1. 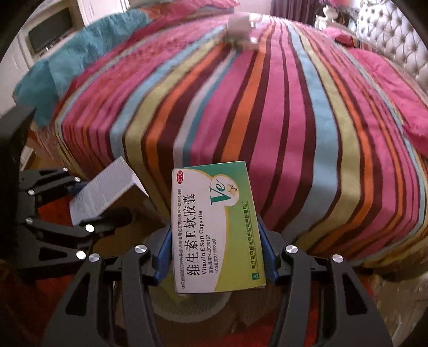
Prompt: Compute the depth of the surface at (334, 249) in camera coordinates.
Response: 20.2 cm

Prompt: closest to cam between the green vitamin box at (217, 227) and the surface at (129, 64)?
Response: the green vitamin box at (217, 227)

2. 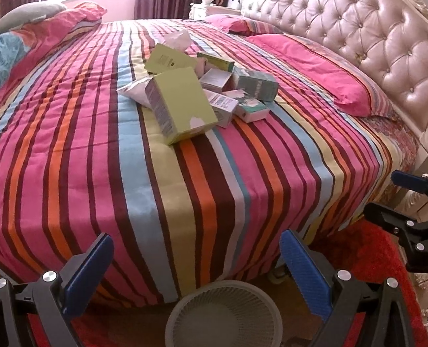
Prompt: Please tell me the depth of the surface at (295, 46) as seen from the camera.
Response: 71.9 cm

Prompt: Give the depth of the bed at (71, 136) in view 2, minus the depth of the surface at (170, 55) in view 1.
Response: -6.2 cm

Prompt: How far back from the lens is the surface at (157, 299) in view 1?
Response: 31.3 cm

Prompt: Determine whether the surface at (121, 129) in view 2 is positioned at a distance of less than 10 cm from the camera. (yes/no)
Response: no

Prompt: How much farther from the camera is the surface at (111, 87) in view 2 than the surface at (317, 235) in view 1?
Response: 13.7 cm

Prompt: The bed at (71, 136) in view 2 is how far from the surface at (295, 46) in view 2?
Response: 90.5 cm

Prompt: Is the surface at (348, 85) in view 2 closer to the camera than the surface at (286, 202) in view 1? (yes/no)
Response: no

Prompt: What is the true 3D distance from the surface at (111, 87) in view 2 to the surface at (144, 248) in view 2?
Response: 30.4 cm

